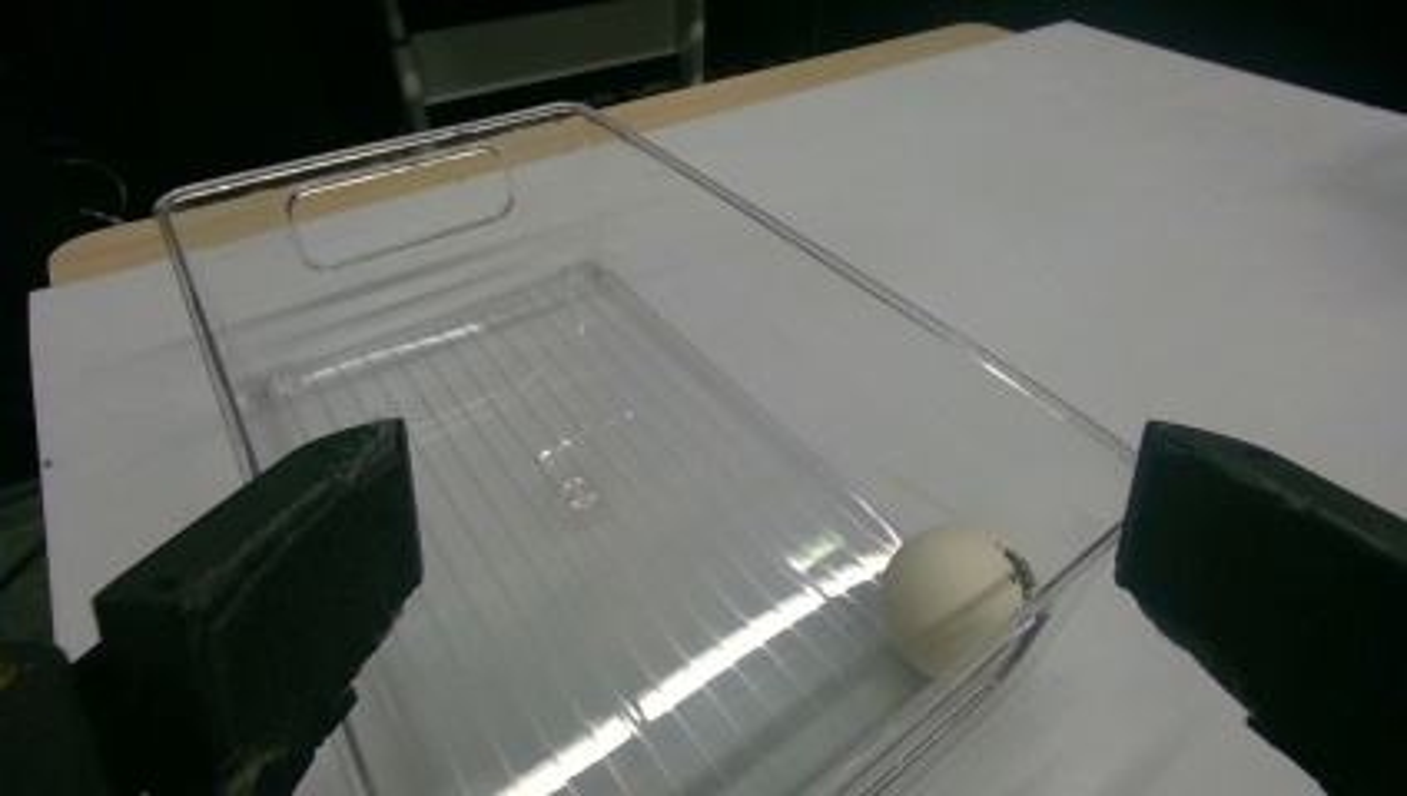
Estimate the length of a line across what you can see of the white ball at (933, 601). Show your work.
True size ≈ 3.6 cm
Opposite edges: (891, 637), (1001, 546)
Size in the image = √((1001 - 891)² + (637 - 546)²) = 143 px
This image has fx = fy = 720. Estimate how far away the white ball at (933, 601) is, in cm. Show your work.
Distance = focal length · true size / size in the image = 720 · 3.6 / 143 = 18.1 cm
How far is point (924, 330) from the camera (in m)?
0.19
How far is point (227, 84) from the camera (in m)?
1.20
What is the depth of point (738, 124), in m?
0.48
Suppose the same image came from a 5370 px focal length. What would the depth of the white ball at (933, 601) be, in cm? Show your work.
Distance = focal length · true size / size in the image = 5370 · 3.6 / 143 = 135.2 cm
